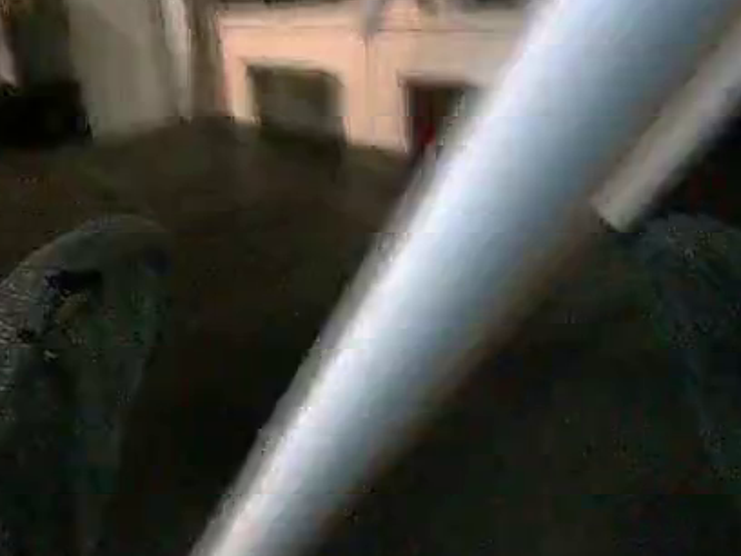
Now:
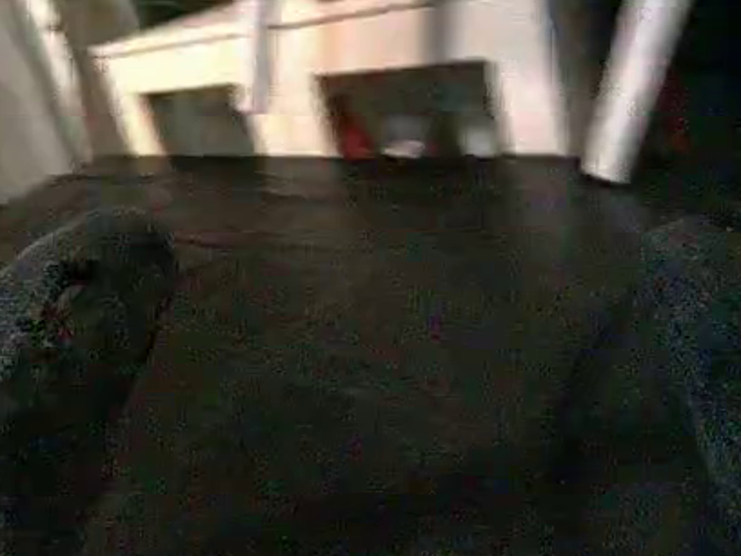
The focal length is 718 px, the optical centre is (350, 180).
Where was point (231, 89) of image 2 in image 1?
[328, 75]
